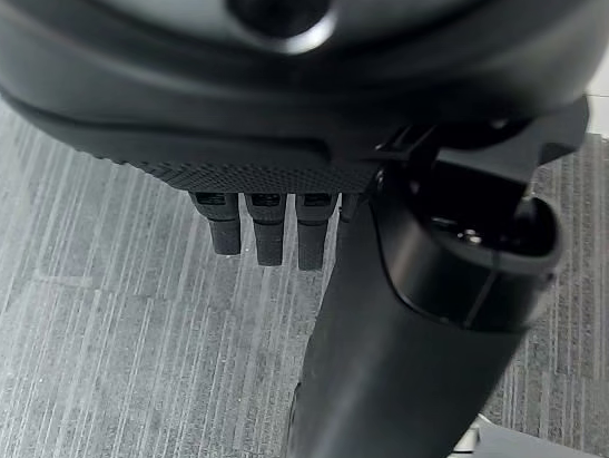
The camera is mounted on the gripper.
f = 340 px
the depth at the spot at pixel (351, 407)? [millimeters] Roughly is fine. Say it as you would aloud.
Sixty-eight millimetres
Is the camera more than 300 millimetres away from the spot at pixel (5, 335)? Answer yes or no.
Yes
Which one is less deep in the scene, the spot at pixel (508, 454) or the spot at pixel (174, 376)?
The spot at pixel (508, 454)
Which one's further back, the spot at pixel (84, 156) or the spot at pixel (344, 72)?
The spot at pixel (84, 156)
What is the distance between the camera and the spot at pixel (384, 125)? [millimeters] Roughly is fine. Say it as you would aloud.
Fifty-six millimetres
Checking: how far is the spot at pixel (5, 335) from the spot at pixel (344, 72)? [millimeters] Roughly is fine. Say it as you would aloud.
Seven hundred fifty-eight millimetres
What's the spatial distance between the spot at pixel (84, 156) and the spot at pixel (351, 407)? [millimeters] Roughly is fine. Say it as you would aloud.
Seven hundred five millimetres
